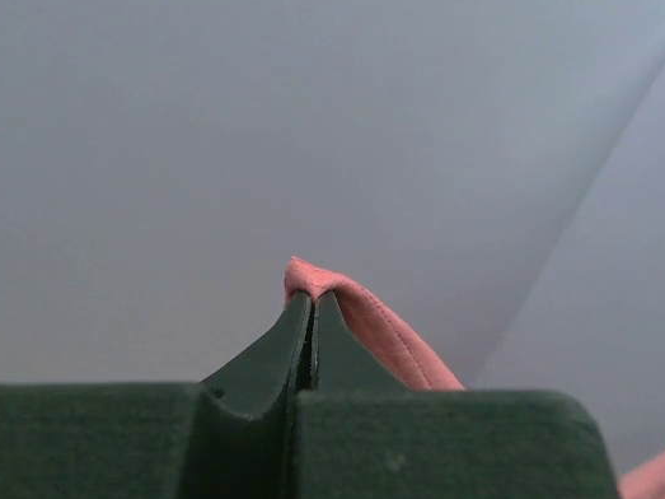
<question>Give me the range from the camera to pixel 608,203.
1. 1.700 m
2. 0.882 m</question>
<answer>2</answer>
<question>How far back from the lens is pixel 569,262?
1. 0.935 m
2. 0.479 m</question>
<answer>1</answer>
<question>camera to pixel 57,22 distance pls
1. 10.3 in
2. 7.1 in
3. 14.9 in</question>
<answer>3</answer>
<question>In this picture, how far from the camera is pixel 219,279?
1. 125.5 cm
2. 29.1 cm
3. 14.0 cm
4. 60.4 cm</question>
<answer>4</answer>
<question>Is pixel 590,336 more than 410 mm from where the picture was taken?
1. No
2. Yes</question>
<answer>2</answer>
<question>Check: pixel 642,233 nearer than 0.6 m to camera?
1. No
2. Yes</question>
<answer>1</answer>
